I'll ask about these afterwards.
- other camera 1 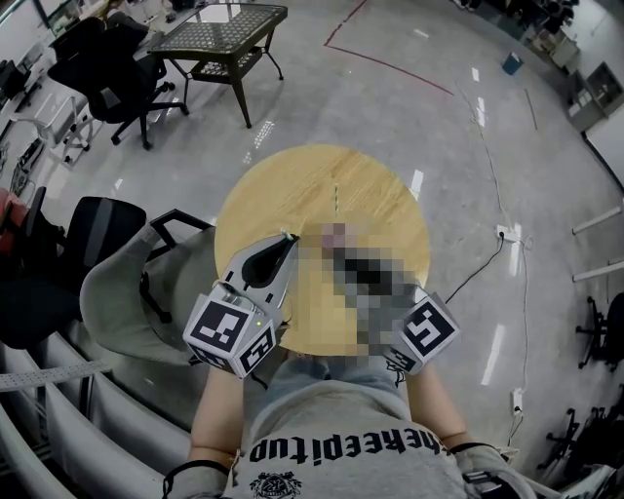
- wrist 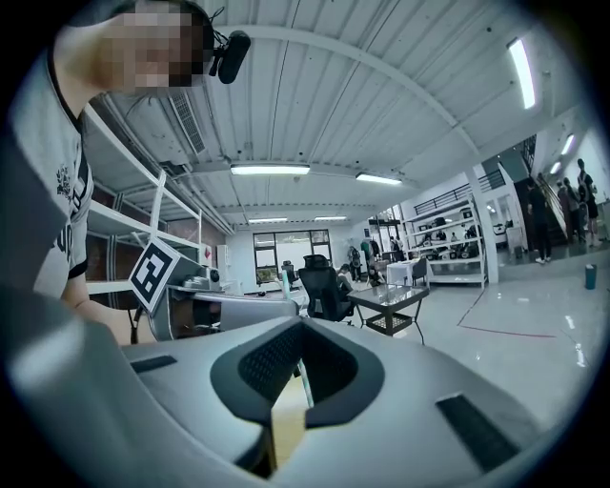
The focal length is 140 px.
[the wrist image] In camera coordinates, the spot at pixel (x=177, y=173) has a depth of 1.55 m.
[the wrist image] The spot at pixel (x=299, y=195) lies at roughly 3.54 m from the camera.
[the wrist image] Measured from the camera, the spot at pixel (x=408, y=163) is 2.37 m away.
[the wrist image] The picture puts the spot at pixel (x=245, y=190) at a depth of 2.92 m.
